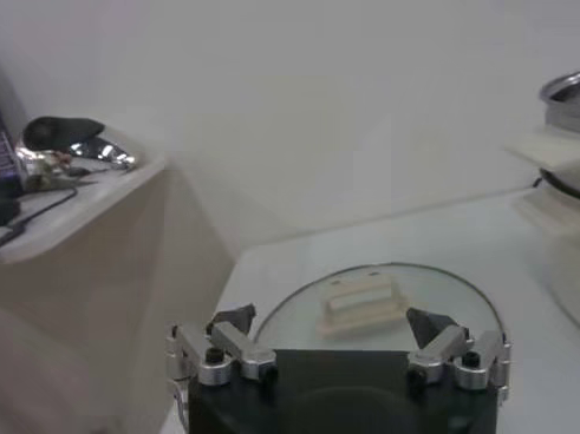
Depth-wise, of the surface at <304, 120> and the surface at <178, 269>, the nearer is the surface at <304, 120>.
In the real scene, the surface at <178, 269> and the surface at <470, 105> are separated by 627 mm, point to point.
The vector from the surface at <527, 172> to the surface at <134, 368> has a length of 936 mm.
Seen from the camera, the surface at <470, 105> lies at a depth of 612 mm.
The 3D distance between the surface at <304, 120> and the surface at <379, 85> comes to 136 mm.
The distance from the camera to the surface at <69, 245> is 816 mm.
